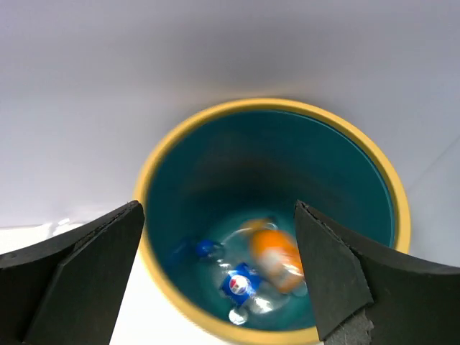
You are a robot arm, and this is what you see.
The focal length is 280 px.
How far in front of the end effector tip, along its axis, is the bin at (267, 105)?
6.7 in
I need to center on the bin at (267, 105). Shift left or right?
right
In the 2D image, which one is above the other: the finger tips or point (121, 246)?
the finger tips
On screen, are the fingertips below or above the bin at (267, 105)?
below
